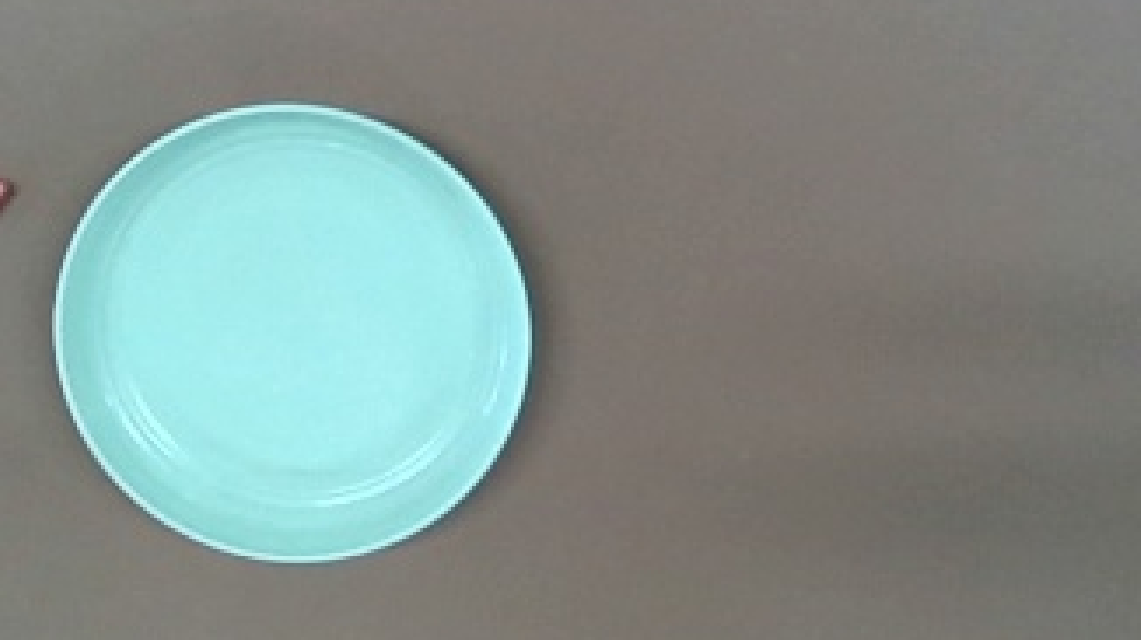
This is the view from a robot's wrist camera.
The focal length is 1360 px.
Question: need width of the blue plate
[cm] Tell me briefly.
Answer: Roughly 19.8 cm.

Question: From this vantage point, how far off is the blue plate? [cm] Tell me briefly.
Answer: The camera is 58.4 cm from the blue plate.

